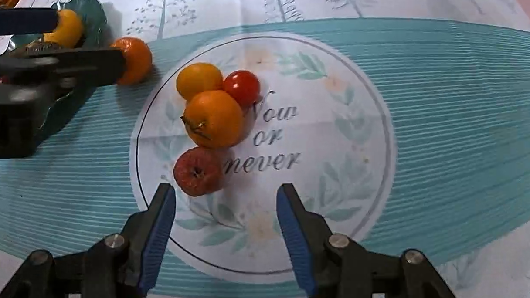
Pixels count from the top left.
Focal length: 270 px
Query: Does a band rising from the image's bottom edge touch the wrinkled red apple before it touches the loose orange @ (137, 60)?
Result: Yes.
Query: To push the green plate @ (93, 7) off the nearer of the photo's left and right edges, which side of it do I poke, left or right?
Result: Right.
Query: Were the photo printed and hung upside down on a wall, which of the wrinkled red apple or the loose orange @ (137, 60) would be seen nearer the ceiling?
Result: The wrinkled red apple.
